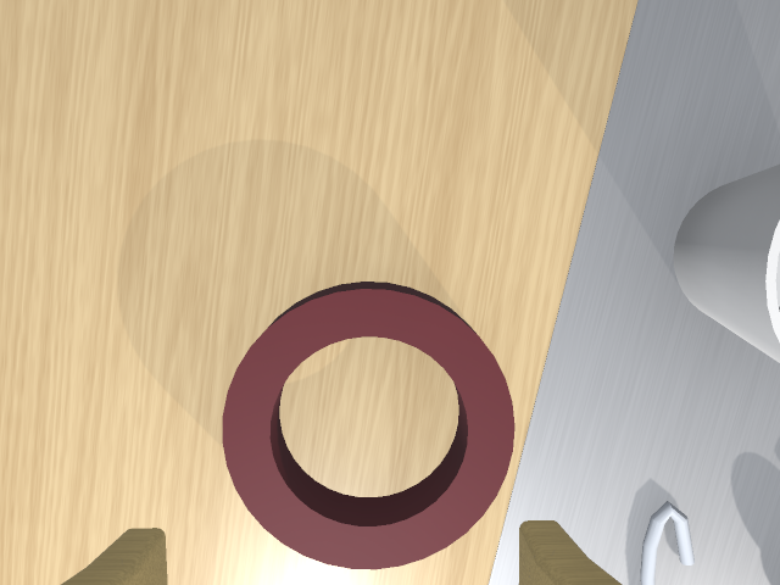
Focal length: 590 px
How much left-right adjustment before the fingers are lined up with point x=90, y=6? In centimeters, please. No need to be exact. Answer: 10 cm to the left
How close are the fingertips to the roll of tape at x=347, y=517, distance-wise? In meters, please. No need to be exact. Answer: 0.10 m
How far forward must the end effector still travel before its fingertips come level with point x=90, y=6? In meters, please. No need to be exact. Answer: 0.11 m
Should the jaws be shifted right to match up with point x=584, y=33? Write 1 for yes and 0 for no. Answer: 1
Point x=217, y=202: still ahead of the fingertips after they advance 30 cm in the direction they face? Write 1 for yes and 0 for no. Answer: 0
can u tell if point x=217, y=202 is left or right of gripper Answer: left
